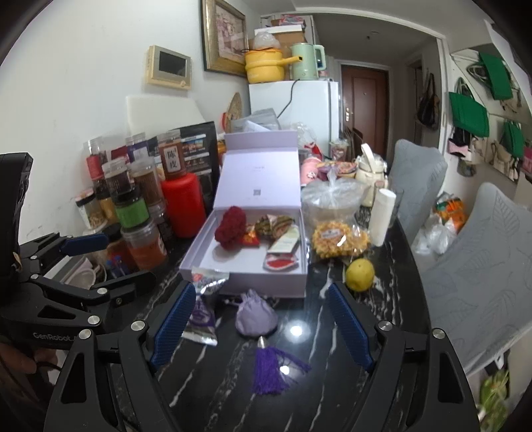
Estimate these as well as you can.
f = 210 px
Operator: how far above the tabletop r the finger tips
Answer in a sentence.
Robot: The drop is 18.8 cm.
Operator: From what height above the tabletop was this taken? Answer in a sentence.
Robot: The camera is at 28.8 cm.
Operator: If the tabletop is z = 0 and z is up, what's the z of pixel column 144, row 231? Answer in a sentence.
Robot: It's 10.2 cm up.
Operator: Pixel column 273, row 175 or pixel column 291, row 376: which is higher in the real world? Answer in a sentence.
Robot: Pixel column 273, row 175 is higher.
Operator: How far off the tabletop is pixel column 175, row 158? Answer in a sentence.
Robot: Its height is 20.5 cm.
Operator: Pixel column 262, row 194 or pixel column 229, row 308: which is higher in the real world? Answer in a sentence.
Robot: It's pixel column 262, row 194.
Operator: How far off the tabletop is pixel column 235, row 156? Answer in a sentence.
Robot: It's 15.4 cm up.
